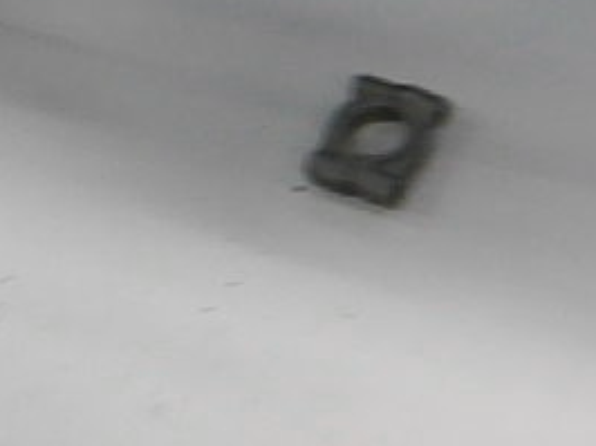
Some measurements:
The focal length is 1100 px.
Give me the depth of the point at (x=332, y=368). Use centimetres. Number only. 40.5
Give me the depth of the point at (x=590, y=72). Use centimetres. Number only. 43.8
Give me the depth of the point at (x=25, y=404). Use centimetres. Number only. 43.0
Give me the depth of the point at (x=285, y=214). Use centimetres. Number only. 44.2
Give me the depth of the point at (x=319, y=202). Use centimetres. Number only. 44.1
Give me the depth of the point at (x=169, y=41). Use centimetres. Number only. 50.0
